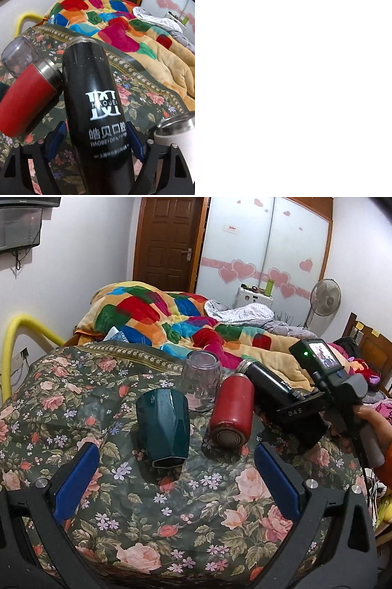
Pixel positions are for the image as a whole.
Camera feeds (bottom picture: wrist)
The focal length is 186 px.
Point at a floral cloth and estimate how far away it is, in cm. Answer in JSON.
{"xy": [146, 528], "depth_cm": 16.4}
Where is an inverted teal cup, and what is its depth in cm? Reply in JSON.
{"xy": [162, 426], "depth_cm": 20.9}
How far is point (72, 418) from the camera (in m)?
0.293
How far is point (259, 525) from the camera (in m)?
0.170
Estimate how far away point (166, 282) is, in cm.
234.7
